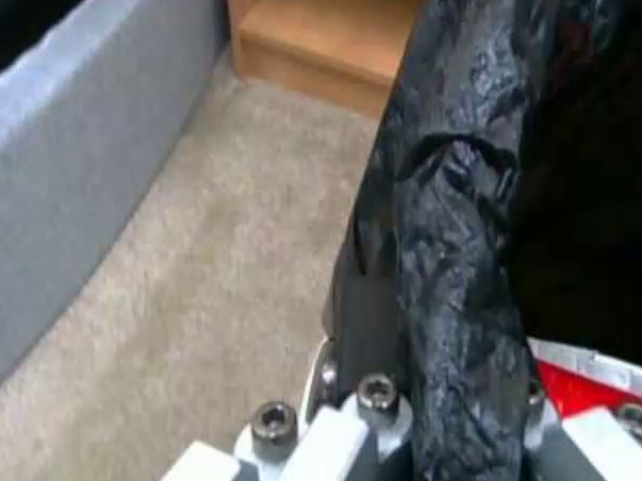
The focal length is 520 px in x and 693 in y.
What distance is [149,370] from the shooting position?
548 millimetres

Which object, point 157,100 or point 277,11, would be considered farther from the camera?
point 277,11

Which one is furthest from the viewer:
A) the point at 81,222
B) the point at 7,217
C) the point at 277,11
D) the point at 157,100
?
the point at 277,11

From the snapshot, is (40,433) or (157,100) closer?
(40,433)

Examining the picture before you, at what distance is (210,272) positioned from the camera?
615mm

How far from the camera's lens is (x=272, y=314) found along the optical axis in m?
0.586

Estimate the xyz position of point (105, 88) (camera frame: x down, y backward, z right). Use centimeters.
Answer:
(-12.0, -57.1, -22.5)

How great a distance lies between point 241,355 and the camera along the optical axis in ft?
1.829

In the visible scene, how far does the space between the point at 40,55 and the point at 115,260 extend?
0.182 metres

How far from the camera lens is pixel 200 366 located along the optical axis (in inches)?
21.71

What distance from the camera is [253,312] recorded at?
1.925ft

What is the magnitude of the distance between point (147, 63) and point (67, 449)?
0.332 meters

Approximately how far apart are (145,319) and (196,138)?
0.230 m

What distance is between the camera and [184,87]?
28.38 inches

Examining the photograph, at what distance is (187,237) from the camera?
0.641m

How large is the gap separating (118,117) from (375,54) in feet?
1.149

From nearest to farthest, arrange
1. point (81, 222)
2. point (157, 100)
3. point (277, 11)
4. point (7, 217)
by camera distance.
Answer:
point (7, 217), point (81, 222), point (157, 100), point (277, 11)

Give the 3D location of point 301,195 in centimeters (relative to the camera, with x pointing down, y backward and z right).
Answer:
(-4.4, -68.4, -2.4)

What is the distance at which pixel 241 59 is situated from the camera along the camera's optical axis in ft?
2.629

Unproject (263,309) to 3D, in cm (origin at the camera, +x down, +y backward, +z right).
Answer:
(5.8, -58.9, -6.4)

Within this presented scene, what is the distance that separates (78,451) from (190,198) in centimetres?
26.6

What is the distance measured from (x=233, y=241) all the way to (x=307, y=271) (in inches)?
3.76
